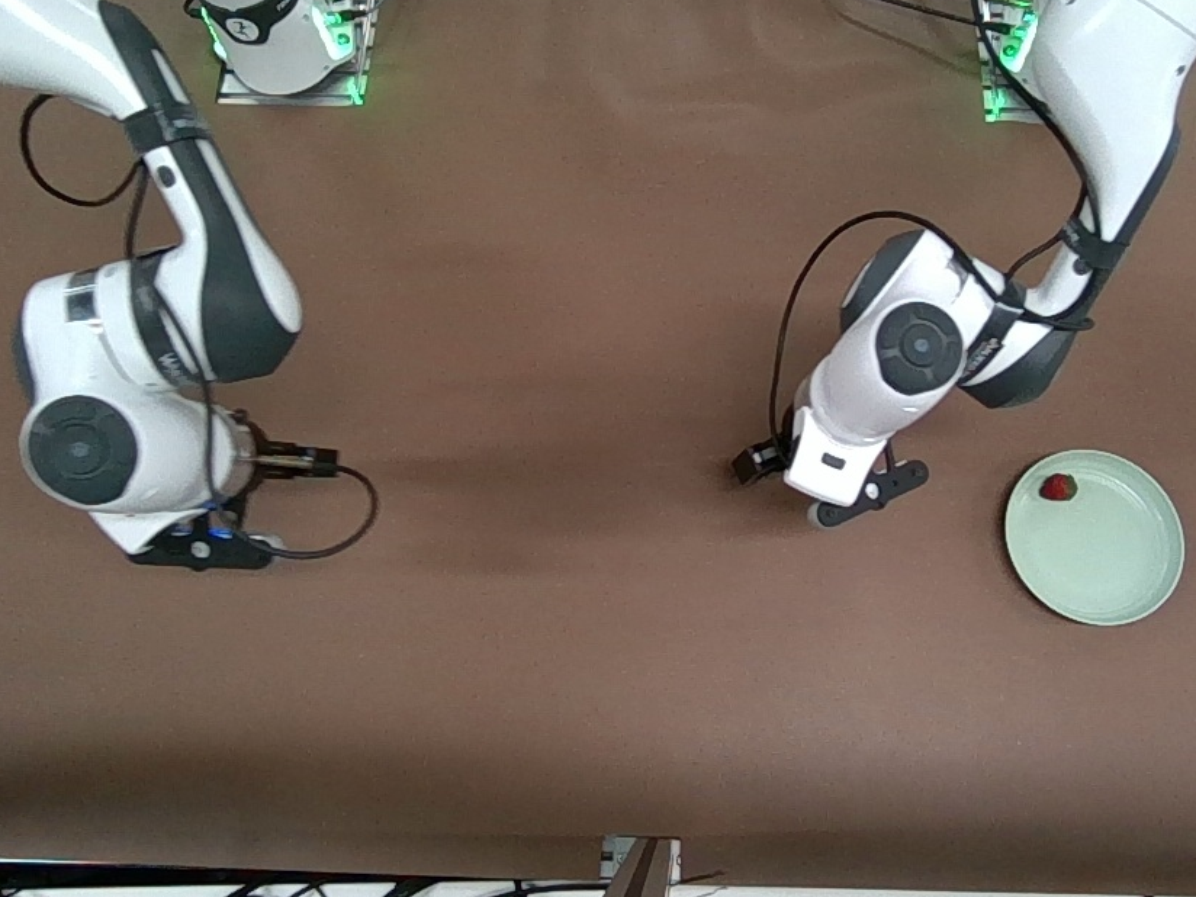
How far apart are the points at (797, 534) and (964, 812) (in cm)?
33.2
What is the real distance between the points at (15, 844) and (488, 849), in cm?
48.3
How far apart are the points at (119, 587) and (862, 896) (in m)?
0.86
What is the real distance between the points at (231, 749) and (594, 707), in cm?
38.2
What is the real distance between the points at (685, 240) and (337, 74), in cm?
53.6
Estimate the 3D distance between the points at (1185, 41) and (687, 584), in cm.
68.2
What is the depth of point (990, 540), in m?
1.06
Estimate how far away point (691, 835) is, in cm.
96.4
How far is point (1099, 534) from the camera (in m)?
1.06
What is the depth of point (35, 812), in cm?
97.7
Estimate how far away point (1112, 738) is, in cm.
100.1
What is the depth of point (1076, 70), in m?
0.66
